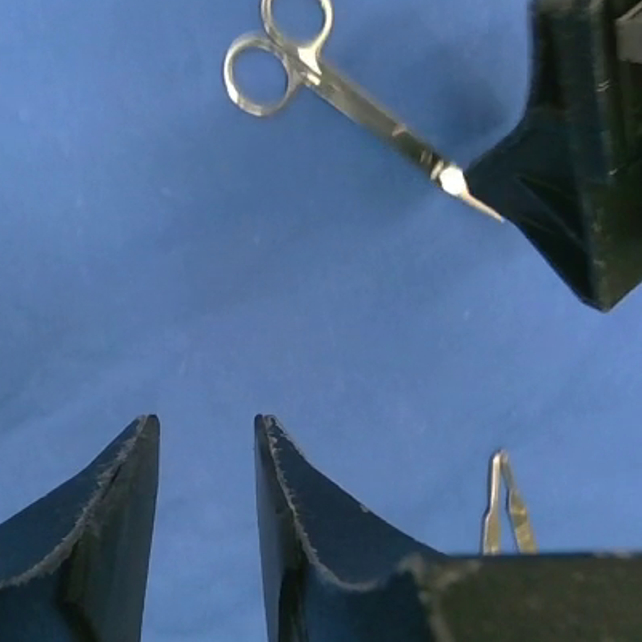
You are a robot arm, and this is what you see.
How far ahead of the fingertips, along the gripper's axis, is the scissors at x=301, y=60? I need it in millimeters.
about 145 mm
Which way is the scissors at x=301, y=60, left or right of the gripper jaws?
right
